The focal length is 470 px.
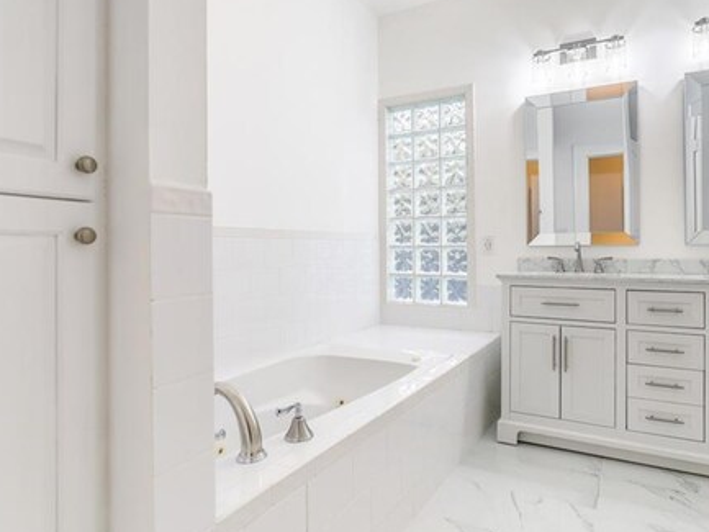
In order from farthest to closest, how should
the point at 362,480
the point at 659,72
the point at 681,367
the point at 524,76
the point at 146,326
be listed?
the point at 524,76 > the point at 659,72 > the point at 681,367 > the point at 362,480 > the point at 146,326

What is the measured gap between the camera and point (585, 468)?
2114 millimetres

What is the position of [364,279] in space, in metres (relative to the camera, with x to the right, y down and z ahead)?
(0.08, 0.09, 3.21)

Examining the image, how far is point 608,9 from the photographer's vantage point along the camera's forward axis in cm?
252

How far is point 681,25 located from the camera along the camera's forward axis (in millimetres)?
2313

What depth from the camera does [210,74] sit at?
210cm

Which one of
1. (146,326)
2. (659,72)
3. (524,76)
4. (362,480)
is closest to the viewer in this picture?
(146,326)

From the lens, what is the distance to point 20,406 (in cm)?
83

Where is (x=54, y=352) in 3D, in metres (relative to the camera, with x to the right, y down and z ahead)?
(-0.50, 0.14, 0.87)

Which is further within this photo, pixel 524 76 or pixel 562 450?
pixel 524 76

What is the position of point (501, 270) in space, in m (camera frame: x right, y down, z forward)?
(0.95, 0.03, 2.91)

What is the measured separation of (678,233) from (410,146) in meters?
1.77

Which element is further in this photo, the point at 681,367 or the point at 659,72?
the point at 659,72

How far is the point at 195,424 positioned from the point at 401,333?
7.21 feet

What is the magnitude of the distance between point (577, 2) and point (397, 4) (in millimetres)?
1190

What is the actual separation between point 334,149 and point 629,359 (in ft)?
6.60

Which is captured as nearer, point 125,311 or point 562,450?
point 125,311

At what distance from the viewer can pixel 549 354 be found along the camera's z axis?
7.54ft

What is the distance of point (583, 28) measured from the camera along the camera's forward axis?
259cm

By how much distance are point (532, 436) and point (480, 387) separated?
0.36 m

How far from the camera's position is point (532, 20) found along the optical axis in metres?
2.75

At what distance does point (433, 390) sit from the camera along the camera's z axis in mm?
1987

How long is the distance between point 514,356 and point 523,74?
1.74 meters
